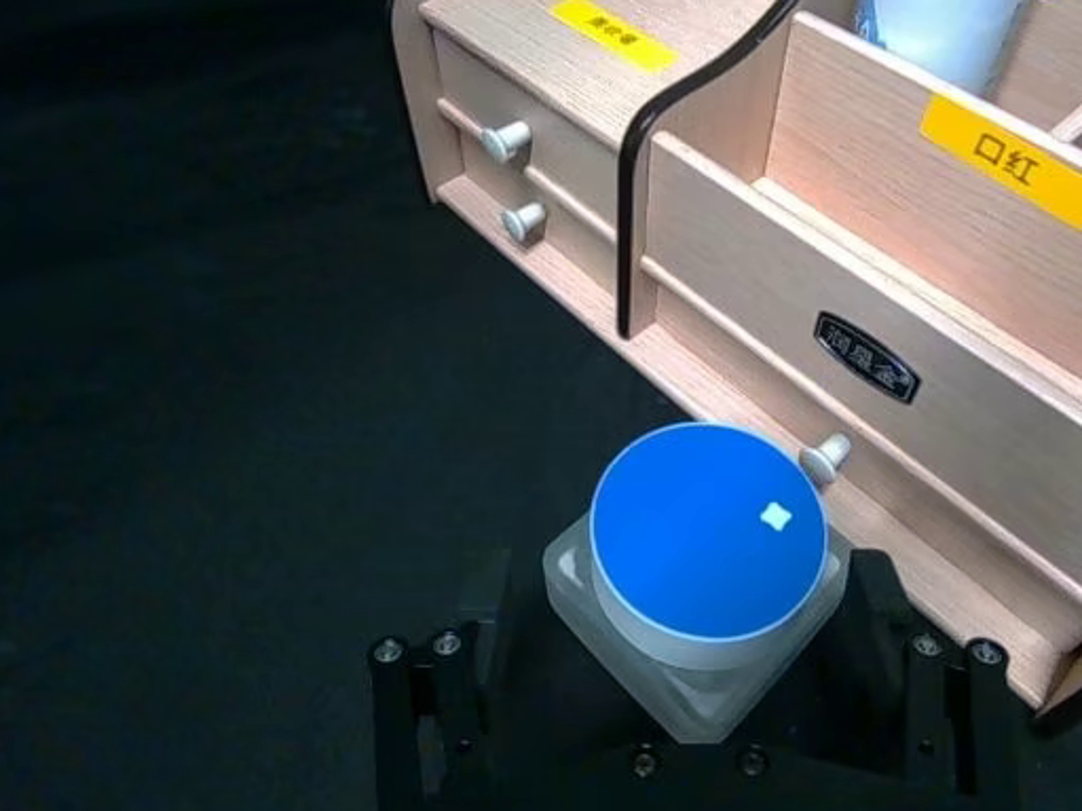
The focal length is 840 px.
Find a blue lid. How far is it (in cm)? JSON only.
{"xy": [711, 535], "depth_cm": 18.5}
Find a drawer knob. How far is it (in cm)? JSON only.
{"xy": [504, 142], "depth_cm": 26.4}
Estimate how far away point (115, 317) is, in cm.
29.0
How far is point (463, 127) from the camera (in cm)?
29.9
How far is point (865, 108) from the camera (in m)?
0.235
